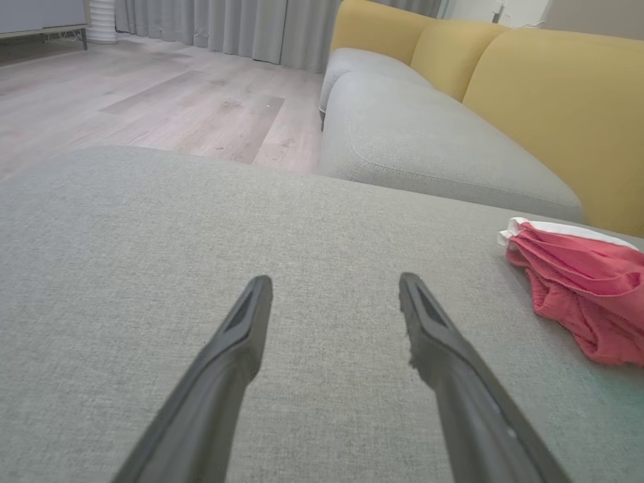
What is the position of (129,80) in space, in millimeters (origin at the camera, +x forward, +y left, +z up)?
(1980, 1137, 957)

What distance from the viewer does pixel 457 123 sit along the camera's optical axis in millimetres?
923

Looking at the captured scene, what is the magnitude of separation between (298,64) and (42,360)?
151.67 inches

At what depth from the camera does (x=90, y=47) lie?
249.9 cm

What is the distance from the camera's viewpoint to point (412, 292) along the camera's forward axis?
0.308 ft

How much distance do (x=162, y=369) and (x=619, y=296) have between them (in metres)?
0.303

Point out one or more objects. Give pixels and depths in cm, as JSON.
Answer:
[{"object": "garment", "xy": [616, 302], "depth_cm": 21.8}, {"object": "grey seat", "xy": [428, 141], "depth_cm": 71.9}]

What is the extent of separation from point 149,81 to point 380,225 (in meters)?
2.251

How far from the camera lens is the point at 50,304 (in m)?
0.202

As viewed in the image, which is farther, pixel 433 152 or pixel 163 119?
pixel 163 119

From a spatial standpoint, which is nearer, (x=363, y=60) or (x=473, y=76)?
(x=473, y=76)

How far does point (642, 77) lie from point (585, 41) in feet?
1.022

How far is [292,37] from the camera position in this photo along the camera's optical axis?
11.068 ft

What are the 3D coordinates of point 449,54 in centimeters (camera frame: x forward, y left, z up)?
(175.5, -68.6, 100.6)

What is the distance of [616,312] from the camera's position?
0.731 feet

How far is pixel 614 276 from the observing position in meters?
0.234

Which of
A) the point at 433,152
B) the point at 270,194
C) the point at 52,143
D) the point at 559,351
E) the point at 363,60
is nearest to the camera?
the point at 559,351

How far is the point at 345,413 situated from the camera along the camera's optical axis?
0.175m
